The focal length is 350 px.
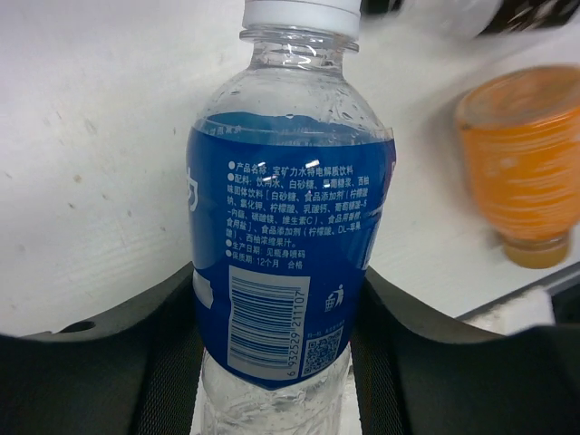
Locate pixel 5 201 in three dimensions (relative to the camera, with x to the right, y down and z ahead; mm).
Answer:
(-157, -10, 189)

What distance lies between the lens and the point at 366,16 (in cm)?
20.9

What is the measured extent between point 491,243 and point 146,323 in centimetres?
25.2

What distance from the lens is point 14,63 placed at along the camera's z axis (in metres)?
0.176

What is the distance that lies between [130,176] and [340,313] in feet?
0.506

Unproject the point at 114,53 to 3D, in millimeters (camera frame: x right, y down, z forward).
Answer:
(-96, -89, 185)

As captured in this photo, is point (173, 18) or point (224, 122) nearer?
point (224, 122)

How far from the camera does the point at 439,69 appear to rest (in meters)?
0.227

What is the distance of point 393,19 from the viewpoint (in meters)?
0.213

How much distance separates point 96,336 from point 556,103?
21.9 cm

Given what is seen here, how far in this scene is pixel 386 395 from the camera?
0.074 meters

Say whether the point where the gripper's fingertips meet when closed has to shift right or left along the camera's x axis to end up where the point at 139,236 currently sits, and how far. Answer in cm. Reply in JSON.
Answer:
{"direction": "left", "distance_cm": 8.5}

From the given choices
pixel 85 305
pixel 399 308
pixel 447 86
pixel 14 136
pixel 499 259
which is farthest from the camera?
pixel 499 259

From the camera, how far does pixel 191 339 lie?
0.428 feet

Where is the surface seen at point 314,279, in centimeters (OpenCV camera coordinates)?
(0.5, 1.5, 9.0)

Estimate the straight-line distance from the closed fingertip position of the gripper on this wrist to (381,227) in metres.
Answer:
0.117

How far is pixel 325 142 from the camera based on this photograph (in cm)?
8.2

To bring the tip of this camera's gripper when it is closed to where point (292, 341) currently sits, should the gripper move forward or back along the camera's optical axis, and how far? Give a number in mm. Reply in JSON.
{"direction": "back", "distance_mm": 50}

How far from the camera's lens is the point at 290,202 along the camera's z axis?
82mm

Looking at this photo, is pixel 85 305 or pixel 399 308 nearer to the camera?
pixel 399 308

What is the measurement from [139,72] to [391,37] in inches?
5.89

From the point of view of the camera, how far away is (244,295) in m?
0.094

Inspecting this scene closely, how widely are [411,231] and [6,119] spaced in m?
0.248

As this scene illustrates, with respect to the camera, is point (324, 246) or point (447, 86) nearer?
point (324, 246)

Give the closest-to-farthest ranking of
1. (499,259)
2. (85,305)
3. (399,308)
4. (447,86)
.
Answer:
(399,308)
(85,305)
(447,86)
(499,259)

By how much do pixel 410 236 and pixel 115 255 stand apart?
191 mm

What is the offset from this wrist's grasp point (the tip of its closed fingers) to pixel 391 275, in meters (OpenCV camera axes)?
(0.076, 0.015, 0.104)
